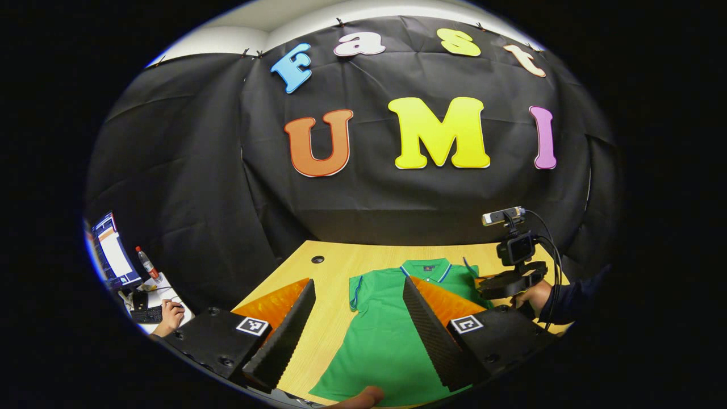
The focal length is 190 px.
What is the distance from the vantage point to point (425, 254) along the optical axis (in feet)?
2.08

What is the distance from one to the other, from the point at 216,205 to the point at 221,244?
0.20 meters

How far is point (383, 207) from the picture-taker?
67.1 centimetres

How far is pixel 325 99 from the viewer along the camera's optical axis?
61.3cm

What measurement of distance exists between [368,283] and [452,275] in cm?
26.6

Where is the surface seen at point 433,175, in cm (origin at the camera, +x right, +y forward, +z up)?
(24.4, 58.5, 13.2)

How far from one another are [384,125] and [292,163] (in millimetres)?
417

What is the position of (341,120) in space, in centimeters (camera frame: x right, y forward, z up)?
(-8.0, 62.5, 39.0)

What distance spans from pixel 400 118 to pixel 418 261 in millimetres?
573

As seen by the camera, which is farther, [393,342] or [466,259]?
[466,259]

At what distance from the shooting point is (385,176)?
635mm

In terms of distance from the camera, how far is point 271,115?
650mm

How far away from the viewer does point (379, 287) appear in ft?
1.64

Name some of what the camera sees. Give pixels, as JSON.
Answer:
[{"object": "bottle", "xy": [147, 264]}, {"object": "screen", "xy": [113, 249]}]

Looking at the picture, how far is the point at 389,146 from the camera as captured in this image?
1.992ft

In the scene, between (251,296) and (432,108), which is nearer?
(251,296)

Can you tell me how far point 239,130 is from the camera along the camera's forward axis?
63.1 cm

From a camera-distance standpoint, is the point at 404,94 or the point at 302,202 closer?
the point at 404,94
